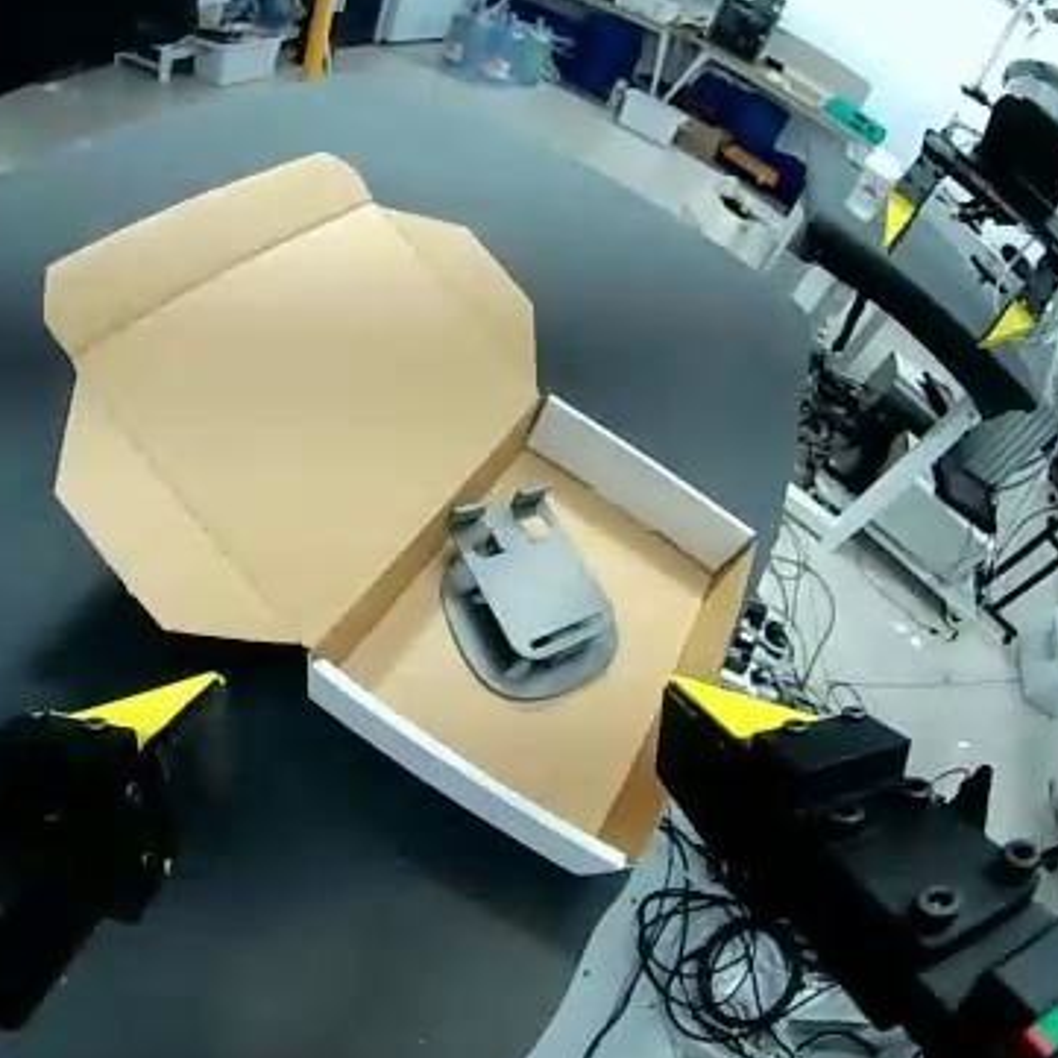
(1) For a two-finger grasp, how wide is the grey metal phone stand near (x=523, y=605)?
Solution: Around 7.0 centimeters.
